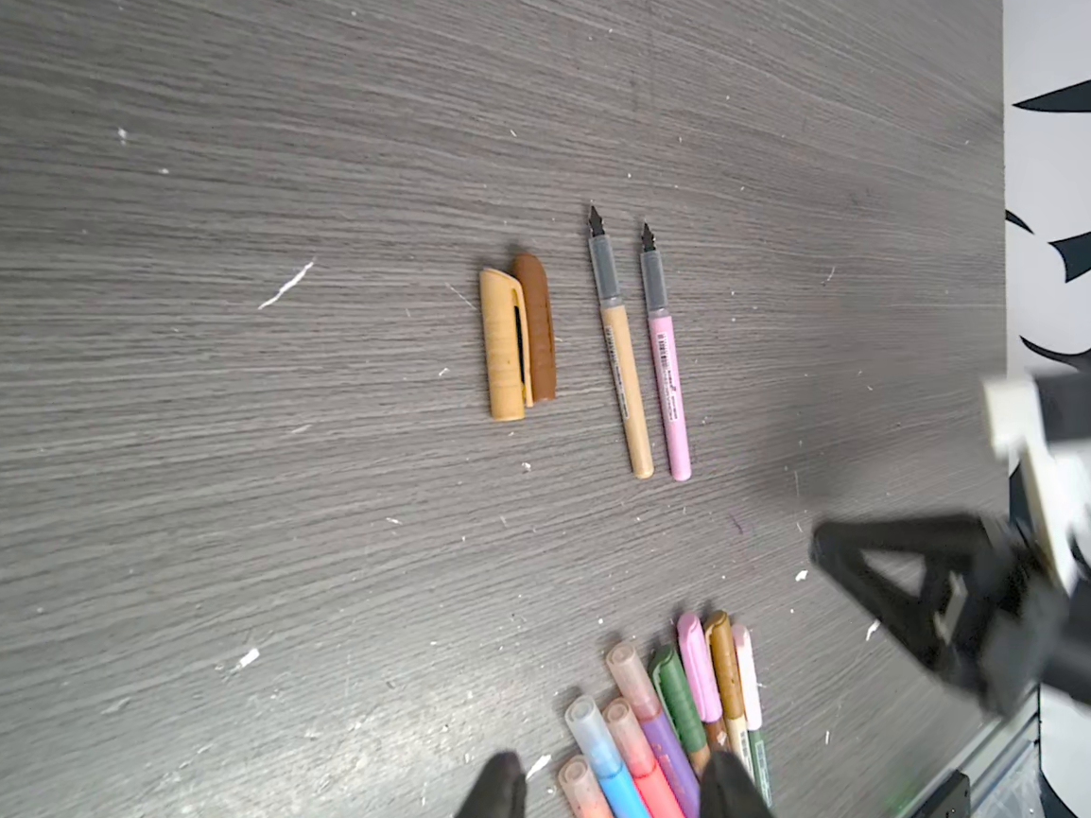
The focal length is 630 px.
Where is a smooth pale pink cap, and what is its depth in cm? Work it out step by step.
Position in the image: (619, 714)
Opposite edges: (612, 701), (647, 774)
Size in pixels = √((647 - 612)² + (774 - 701)²) = 81 px
Physical size ≈ 3.9 cm
Depth = focal length × physical size / size in pixels = 630 × 3.9 / 81 = 30.3 cm
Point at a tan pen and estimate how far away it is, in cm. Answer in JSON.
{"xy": [614, 312], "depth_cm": 30.1}
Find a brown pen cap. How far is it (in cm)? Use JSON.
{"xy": [525, 269], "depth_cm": 26.4}
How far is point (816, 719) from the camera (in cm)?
43.2
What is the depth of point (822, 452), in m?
0.43
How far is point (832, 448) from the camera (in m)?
0.44
